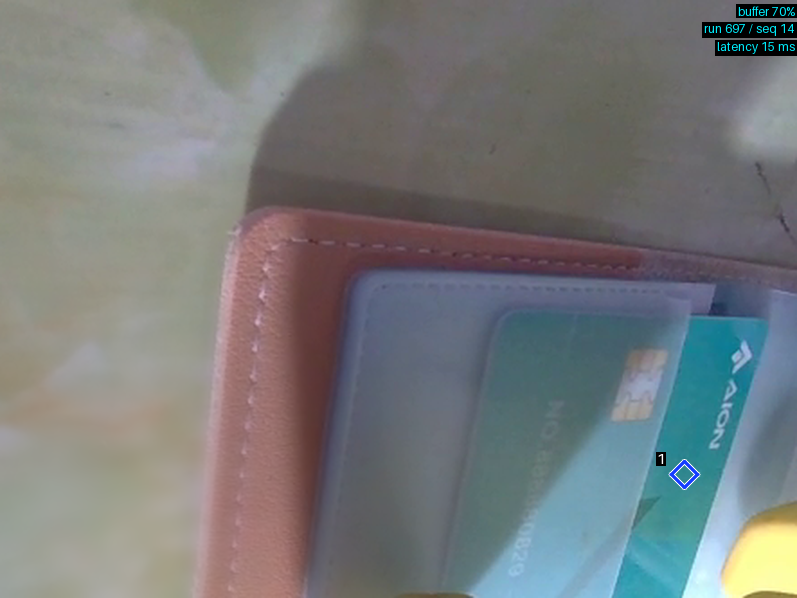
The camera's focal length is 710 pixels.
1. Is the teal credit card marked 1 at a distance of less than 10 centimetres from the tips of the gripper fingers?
Yes.
